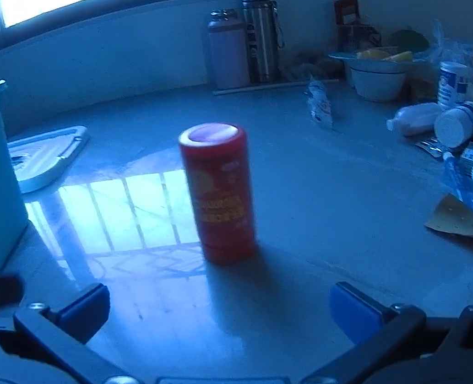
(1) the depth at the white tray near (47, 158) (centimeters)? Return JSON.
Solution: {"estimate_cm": 51.6}
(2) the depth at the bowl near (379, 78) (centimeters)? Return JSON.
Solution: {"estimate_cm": 58.0}
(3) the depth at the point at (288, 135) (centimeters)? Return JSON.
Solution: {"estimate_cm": 50.6}
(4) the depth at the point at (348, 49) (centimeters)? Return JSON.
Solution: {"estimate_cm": 78.0}
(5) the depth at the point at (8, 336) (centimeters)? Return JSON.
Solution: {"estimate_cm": 6.9}
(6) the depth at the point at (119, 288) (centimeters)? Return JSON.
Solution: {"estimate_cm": 27.0}
